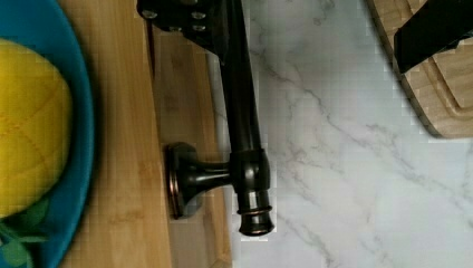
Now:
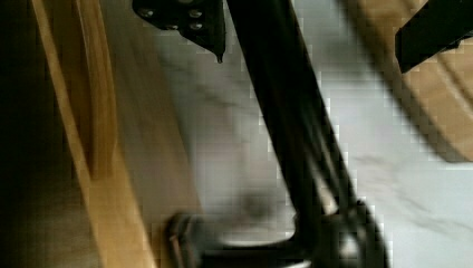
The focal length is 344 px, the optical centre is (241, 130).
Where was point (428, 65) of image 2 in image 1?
[422, 65]
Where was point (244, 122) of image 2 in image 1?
[294, 95]
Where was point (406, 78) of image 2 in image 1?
[406, 75]
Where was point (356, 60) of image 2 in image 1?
[377, 60]
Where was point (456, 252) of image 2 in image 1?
[430, 199]
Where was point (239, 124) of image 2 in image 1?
[290, 96]
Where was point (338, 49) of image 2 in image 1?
[365, 51]
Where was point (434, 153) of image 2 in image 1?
[423, 128]
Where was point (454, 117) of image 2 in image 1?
[437, 105]
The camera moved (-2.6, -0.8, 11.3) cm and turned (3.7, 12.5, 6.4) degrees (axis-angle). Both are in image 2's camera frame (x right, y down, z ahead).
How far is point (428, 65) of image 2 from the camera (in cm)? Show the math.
Match in image 1: (422, 65)
Lens distortion: small
With the camera's turn undone = (422, 65) rotated by (-3.7, -12.5, -6.4) degrees = (327, 78)
Disparity in x = 327 - 428 = -101 px
Pixels from centre = 327 - 241 = 86 px
Depth = (focal length * move right - pixels from centre * move ahead) / disparity = (344 * (-2.6) - 86 * 11.3) / (-101) = (-894.4 - 971.8) / (-101) = -1866.2 / (-101) = 18.5 cm
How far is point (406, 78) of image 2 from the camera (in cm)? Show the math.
Match in image 1: (406, 75)
Lens distortion: small
With the camera's turn undone = (406, 75) rotated by (-3.7, -12.5, -6.4) degrees = (315, 88)
Disparity in x = 315 - 406 = -91 px
Pixels from centre = 315 - 241 = 74 px
Depth = (focal length * move right - pixels from centre * move ahead) / disparity = (344 * (-2.6) - 74 * 11.3) / (-91) = (-894.4 - 836.2) / (-91) = -1730.6 / (-91) = 19.0 cm
